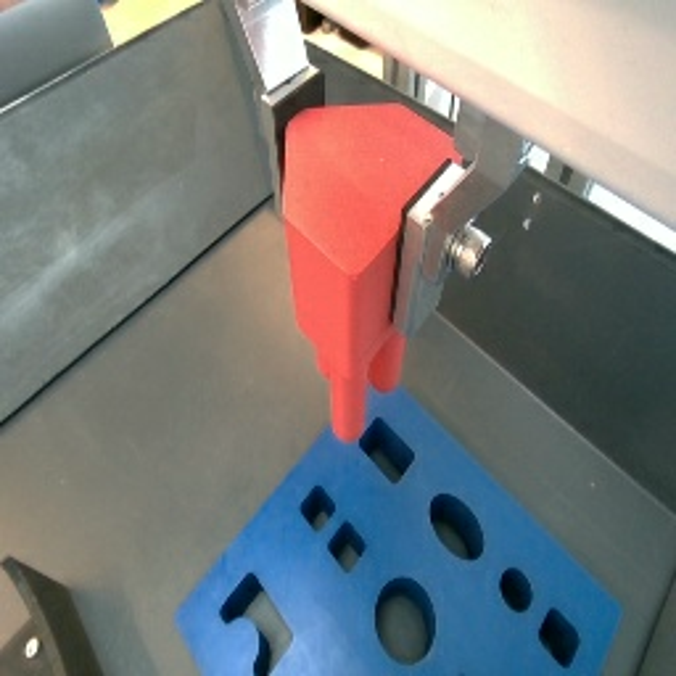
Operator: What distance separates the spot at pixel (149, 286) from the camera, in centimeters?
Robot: Its depth is about 50.6 cm.
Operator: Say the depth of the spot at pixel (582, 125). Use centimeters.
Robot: 6.2 cm from the camera.
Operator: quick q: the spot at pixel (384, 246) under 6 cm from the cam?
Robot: No.
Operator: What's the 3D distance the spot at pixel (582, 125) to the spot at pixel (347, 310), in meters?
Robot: 0.062 m or so.
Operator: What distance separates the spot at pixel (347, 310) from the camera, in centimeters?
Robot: Somewhere near 11.1 cm.
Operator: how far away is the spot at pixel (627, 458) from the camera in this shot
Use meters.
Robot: Its depth is about 0.374 m.
